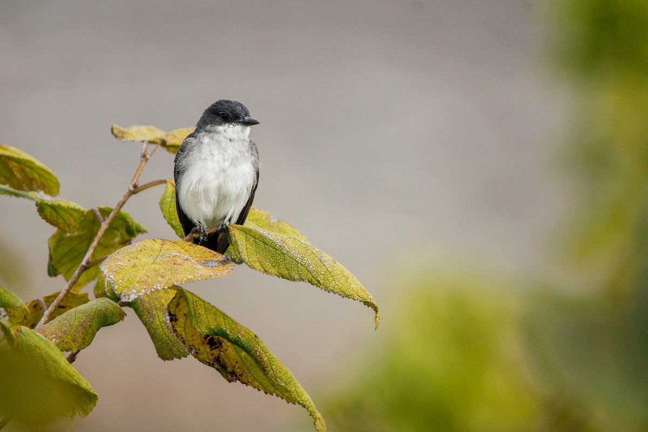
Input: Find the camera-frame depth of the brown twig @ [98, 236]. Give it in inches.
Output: 27.5 inches
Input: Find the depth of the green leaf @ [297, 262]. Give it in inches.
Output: 24.8 inches
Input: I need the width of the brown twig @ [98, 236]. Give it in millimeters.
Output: 6 millimeters
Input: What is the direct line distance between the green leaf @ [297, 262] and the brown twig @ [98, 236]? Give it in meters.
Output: 0.188 meters
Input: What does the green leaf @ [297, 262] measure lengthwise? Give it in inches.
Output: 5.0 inches
